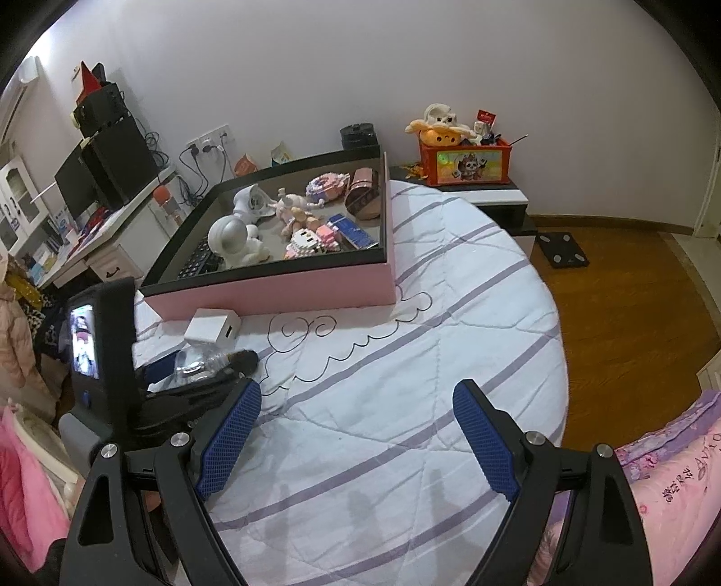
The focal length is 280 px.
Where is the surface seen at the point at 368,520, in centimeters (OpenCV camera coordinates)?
(0.8, 12.6, 13.1)

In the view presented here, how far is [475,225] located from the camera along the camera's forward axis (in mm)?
270

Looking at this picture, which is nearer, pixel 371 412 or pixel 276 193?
pixel 371 412

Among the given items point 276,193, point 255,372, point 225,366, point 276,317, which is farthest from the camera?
point 276,193

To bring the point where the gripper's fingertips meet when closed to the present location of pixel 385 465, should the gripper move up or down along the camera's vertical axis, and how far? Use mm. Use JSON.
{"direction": "down", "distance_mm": 61}

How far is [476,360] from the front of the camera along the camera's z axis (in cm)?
18.2

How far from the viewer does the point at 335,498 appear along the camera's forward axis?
0.14 metres

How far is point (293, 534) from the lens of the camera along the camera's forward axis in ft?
0.43

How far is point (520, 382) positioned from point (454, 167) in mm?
911

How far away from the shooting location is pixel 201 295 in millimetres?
241

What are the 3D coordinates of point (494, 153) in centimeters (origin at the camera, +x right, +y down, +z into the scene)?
(49.0, -54.9, 77.8)

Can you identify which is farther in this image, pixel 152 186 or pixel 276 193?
pixel 152 186

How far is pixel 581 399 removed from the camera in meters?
0.70

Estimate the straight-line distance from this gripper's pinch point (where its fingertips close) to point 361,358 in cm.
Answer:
7.6

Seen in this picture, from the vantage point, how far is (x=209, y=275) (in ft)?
0.73

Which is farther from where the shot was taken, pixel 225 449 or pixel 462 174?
pixel 462 174

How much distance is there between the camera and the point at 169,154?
974mm

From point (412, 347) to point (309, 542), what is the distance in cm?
15.6

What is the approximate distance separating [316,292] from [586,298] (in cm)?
127.4

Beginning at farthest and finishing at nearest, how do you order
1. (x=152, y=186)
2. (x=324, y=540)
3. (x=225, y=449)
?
1. (x=152, y=186)
2. (x=324, y=540)
3. (x=225, y=449)

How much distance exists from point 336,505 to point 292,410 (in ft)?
0.25

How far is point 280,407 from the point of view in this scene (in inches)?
7.57

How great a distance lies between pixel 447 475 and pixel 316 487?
0.269 feet

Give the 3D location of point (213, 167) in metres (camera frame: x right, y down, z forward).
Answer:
(-0.656, -0.655, 1.046)

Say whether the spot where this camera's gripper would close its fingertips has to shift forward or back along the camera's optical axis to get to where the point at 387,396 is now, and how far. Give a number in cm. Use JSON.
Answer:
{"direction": "forward", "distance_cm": 5.3}

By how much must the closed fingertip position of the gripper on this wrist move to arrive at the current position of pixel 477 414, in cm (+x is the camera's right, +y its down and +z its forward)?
(4.3, 0.2, -4.0)

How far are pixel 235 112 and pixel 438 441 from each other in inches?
50.50
